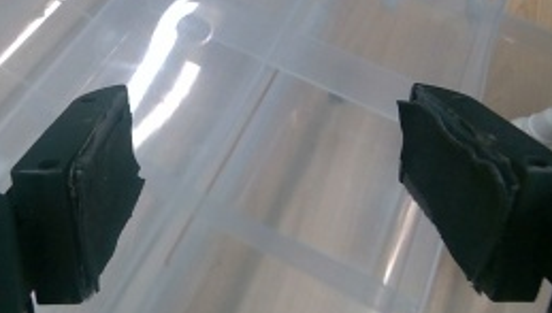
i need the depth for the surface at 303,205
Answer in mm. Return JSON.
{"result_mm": 320}
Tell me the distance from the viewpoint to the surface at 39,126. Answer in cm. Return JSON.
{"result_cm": 31.3}
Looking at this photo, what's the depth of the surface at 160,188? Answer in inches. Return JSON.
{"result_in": 12.2}
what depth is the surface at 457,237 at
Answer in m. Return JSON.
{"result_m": 0.090}
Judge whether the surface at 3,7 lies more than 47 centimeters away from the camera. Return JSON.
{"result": false}
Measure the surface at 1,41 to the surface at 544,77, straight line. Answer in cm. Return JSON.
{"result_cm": 44.6}
